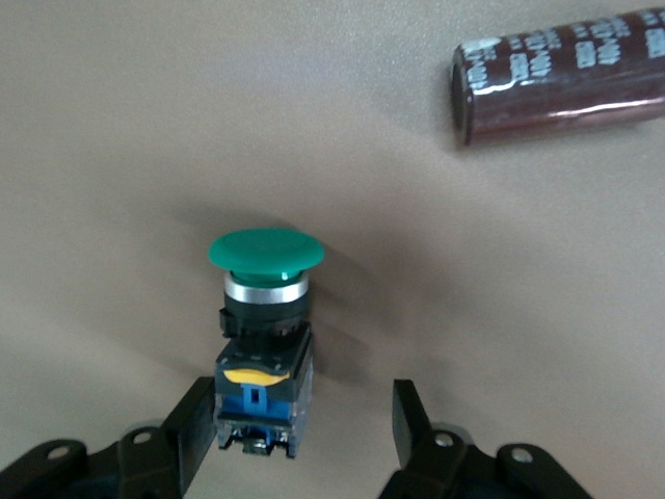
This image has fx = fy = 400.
Input: what's the side-to-side gap from the fingers to the dark stubby cylinder at (589, 73)
Measure in cm. Tell me briefly.
Output: Close to 7.7 cm right.
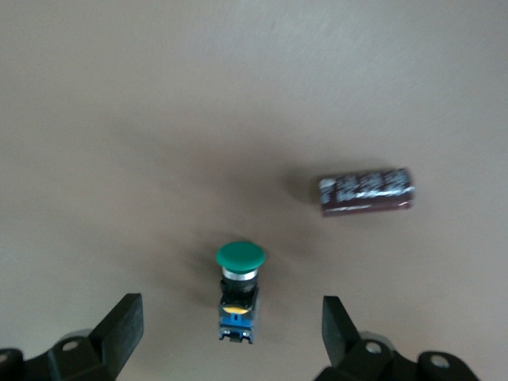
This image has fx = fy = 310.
Input: what's the side-to-side gap from the fingers to the dark stubby cylinder at (376, 190)
Measure in cm. Tell me briefly.
Output: Close to 9.3 cm right.
